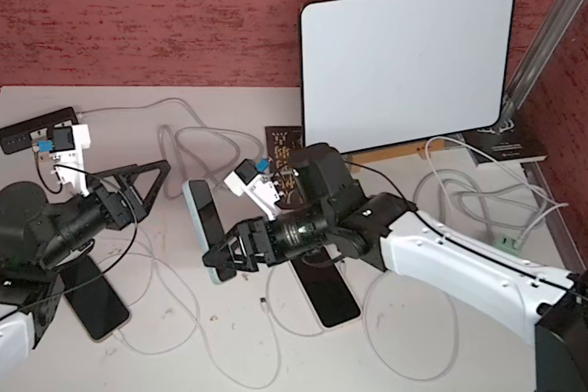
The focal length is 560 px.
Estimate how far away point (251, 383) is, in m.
0.846
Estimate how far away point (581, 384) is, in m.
0.447
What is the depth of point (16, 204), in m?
0.605
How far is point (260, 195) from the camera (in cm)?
75.6
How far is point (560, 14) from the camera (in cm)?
107.2
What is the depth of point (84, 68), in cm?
121.8
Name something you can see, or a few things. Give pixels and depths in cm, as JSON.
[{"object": "small black booklet", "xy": [512, 141], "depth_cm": 115.1}]
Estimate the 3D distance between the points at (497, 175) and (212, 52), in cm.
63.1
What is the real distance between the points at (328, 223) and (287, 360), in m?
0.318
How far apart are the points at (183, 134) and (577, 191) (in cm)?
77.4
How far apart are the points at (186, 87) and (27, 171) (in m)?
0.385
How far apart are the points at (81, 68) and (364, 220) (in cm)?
79.5
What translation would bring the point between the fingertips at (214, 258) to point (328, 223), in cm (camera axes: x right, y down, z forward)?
14.0, -6.4, -10.7
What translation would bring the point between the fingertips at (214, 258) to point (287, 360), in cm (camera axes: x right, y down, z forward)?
11.5, 18.0, 9.6
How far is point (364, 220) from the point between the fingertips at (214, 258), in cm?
24.1
